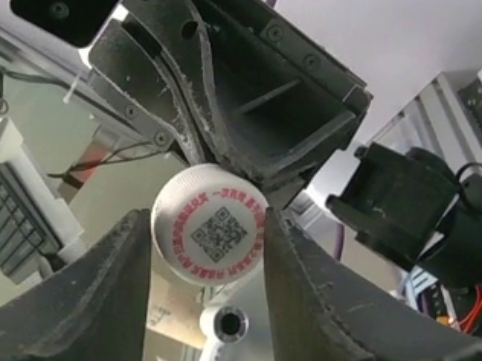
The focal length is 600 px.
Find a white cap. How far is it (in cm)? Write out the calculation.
Position in the image: (209, 210)
Opposite edges: (202, 284), (212, 165)
Size in pixels = sqrt((212 - 202)^2 + (284 - 165)^2) = 119 px
Actual size: about 3.0 cm
Depth = focal length * actual size / size in pixels = 600 * 3.0 / 119 = 15.1 cm
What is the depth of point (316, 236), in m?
0.81
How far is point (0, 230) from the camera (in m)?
0.82
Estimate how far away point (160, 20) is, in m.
0.23
